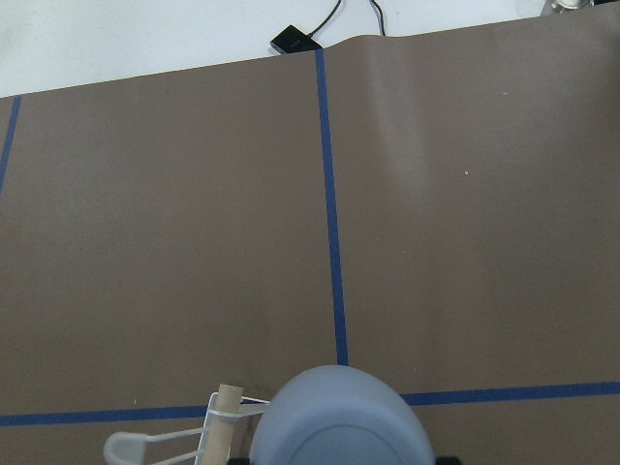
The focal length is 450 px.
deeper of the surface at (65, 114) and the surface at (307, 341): surface at (65, 114)
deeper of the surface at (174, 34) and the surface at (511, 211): surface at (174, 34)
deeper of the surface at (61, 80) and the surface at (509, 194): surface at (61, 80)
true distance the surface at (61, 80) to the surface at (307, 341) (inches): 23.2
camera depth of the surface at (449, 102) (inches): 19.3
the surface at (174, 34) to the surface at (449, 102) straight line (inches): 18.2
